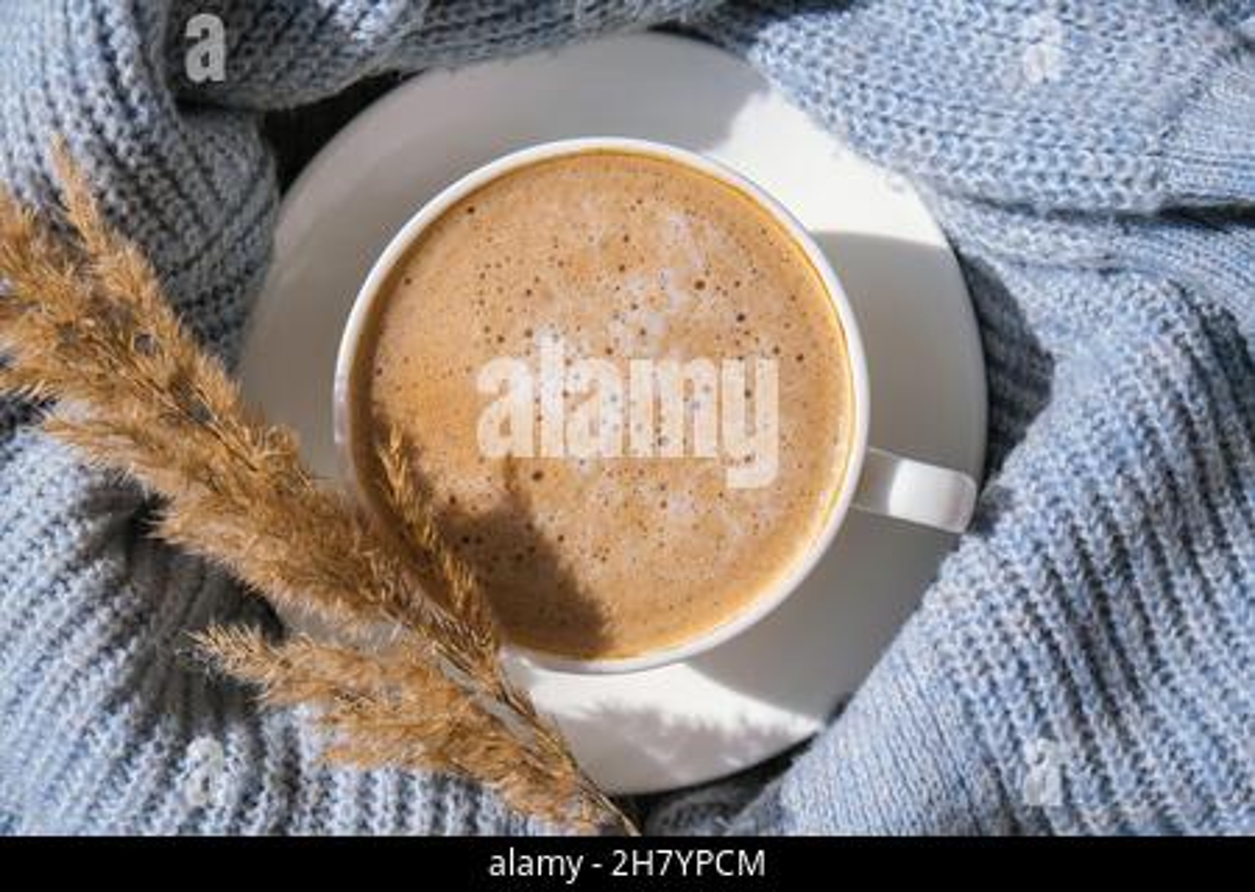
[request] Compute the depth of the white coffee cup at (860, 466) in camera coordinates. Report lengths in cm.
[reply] The depth is 47.8 centimetres.
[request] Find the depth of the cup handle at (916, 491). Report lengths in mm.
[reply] About 479 millimetres from the camera.
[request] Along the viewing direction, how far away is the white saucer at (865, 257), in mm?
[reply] Approximately 518 millimetres.
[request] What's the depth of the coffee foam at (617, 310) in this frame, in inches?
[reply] Approximately 19.2 inches.
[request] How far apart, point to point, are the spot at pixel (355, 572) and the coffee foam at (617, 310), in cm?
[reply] About 7.1 centimetres apart.
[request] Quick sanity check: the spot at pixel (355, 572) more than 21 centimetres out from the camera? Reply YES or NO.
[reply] YES.
